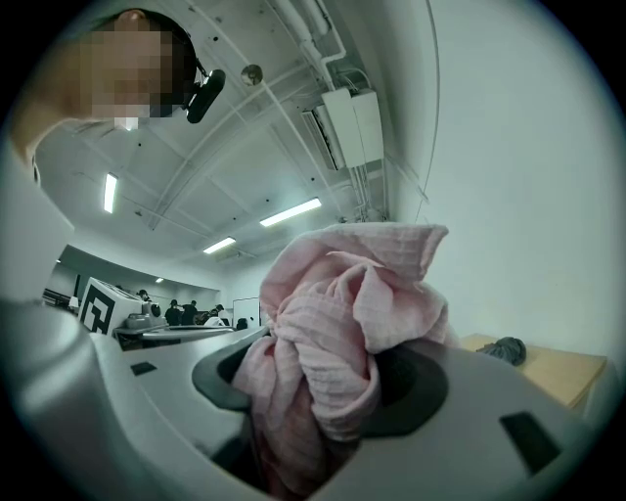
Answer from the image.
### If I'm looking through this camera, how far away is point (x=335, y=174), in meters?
2.441 m

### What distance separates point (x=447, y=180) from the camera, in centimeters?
85.3 cm

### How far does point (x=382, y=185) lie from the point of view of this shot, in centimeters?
252.9 cm

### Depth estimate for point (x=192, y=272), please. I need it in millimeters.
3817 mm

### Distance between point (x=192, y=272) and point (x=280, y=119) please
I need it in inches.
186.4 in

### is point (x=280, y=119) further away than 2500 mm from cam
No

